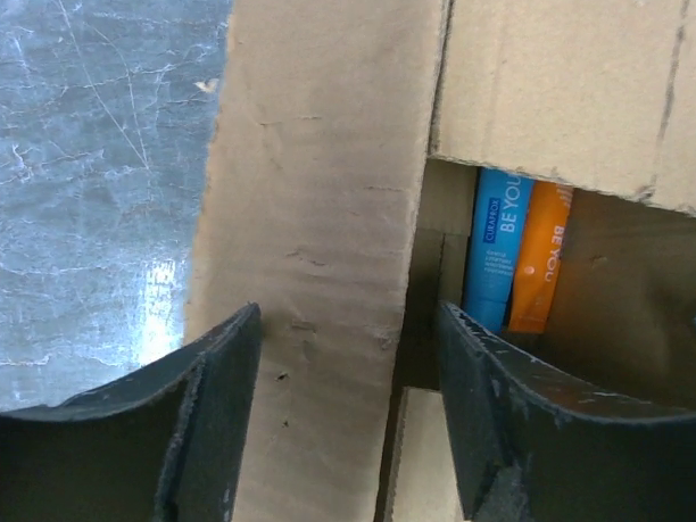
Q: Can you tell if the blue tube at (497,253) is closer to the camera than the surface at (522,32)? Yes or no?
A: No
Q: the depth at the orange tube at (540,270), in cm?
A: 30.1 cm
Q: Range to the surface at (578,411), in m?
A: 0.064 m
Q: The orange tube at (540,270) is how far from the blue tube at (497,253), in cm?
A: 3.2 cm
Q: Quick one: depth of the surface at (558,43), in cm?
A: 13.2 cm
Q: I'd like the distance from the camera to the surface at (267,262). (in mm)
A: 145 mm
